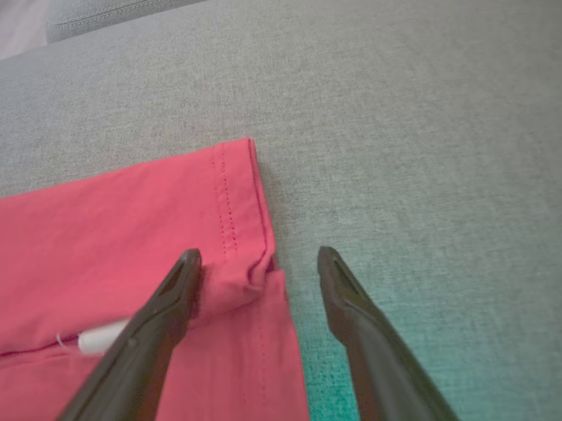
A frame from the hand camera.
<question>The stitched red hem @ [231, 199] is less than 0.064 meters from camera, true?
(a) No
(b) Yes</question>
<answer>a</answer>
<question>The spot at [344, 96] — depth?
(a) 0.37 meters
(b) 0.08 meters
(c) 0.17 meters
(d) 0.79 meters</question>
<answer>c</answer>
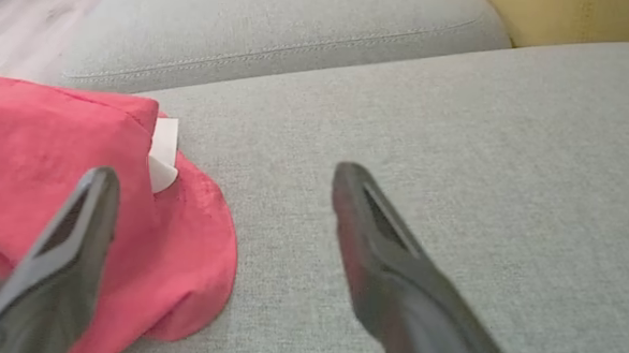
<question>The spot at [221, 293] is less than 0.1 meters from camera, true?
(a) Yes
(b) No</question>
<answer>b</answer>
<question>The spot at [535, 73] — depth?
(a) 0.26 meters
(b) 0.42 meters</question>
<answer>b</answer>
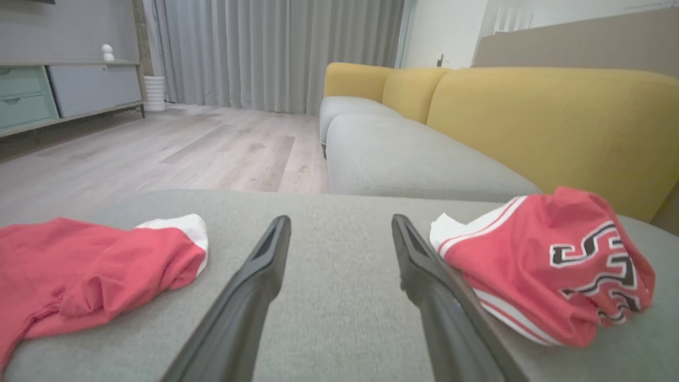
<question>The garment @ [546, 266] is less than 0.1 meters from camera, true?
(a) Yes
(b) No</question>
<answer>b</answer>
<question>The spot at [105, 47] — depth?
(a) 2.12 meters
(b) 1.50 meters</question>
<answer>a</answer>
